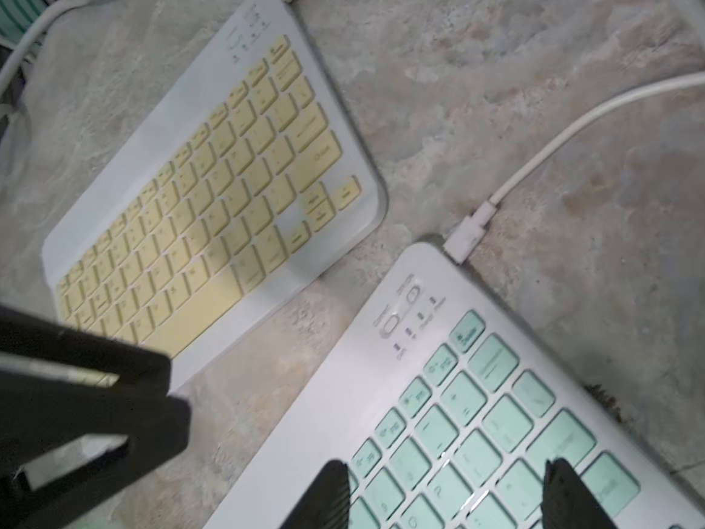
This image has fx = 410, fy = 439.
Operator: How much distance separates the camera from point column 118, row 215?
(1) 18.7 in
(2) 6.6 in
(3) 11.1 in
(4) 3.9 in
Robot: (3) 11.1 in
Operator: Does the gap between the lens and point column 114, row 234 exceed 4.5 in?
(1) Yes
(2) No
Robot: (1) Yes
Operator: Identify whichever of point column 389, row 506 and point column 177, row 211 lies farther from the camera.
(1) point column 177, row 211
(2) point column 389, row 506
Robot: (1) point column 177, row 211
